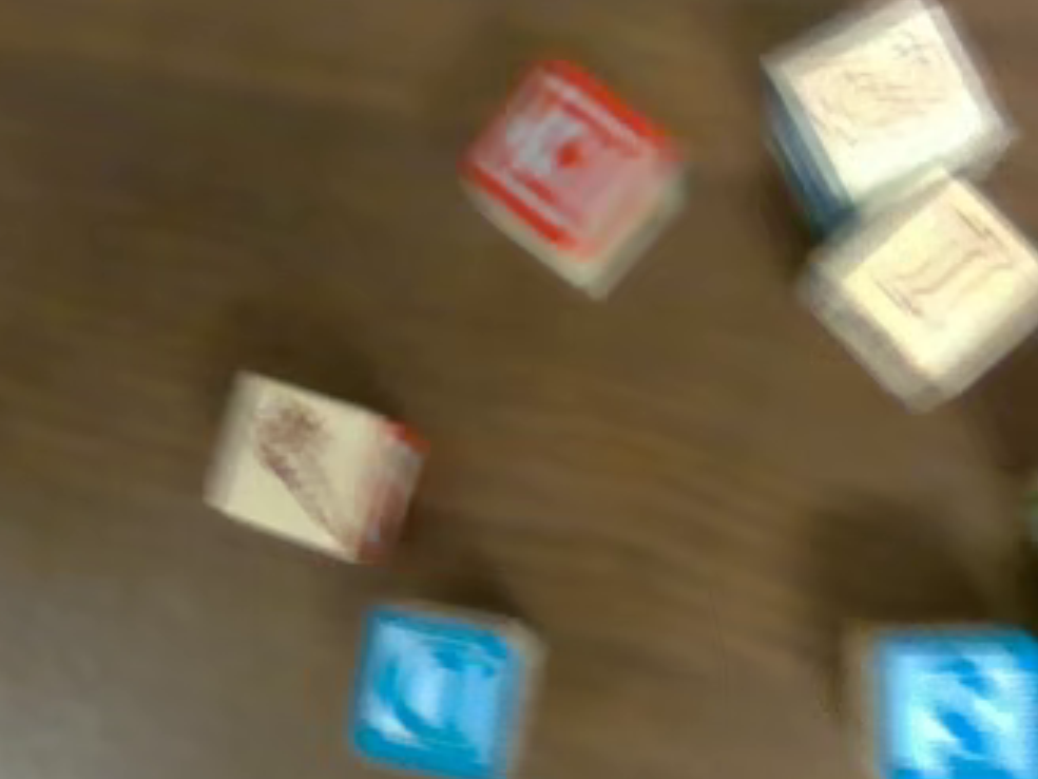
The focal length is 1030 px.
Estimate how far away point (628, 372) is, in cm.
23.3
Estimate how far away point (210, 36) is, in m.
0.25
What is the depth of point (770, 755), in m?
0.23
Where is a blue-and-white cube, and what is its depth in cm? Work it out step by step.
Pixel: (447, 660)
Opposite edges: (427, 773), (459, 611)
Apparent size = √((459 - 427)² + (773 - 611)²) = 165 px
Real size ≈ 3.3 cm
Depth = focal length · real size / apparent size = 1030 · 3.3 / 165 = 20.6 cm
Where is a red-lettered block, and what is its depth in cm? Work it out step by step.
Pixel: (574, 166)
Opposite edges: (523, 242), (629, 107)
Apparent size = √((629 - 523)² + (242 - 107)²) = 172 px
Real size ≈ 3.3 cm
Depth = focal length · real size / apparent size = 1030 · 3.3 / 172 = 19.8 cm
